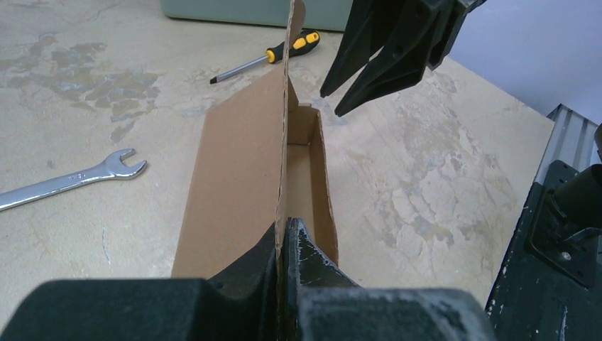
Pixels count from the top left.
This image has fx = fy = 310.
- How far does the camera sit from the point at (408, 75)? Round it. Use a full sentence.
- The distance from the camera to the point at (408, 75) comes out to 26cm.
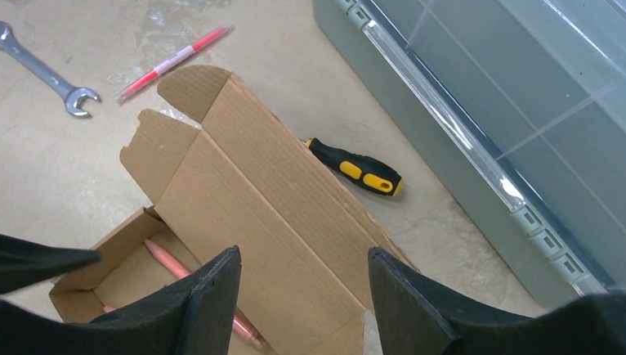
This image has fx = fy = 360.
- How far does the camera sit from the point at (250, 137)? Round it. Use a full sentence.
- The distance from the camera to the point at (250, 137) comes out to 24cm.
